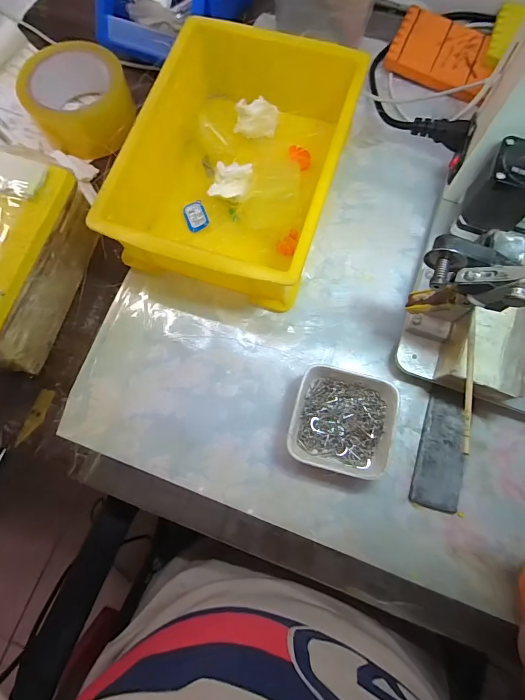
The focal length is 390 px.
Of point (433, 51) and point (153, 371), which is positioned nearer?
point (153, 371)

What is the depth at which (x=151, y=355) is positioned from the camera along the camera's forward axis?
356 mm

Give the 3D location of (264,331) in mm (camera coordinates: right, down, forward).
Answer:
(2, -17, 359)

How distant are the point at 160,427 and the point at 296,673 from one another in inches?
7.82

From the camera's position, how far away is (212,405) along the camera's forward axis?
341 millimetres

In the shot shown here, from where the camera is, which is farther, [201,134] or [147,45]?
[147,45]

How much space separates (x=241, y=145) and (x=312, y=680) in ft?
1.40

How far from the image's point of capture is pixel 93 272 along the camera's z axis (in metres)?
0.37

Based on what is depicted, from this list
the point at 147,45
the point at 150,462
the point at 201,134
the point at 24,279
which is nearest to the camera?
the point at 24,279

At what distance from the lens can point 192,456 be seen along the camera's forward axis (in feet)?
1.08

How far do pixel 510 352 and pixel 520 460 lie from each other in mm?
91

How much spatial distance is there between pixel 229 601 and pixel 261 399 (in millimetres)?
169

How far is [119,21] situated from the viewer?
413 mm

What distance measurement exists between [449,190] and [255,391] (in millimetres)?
254

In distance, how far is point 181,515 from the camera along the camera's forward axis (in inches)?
12.48

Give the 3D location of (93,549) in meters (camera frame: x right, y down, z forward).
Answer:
(-0.168, 0.198, 0.383)

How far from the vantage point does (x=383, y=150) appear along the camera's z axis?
404 mm

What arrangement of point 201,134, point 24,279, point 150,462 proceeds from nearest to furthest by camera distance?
point 24,279 → point 150,462 → point 201,134

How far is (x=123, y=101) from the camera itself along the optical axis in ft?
1.32

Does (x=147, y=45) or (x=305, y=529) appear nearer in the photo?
(x=305, y=529)

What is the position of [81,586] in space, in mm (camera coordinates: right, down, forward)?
(-175, 228, 372)

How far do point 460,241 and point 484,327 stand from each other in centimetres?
13.2

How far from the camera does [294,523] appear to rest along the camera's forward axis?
0.31m
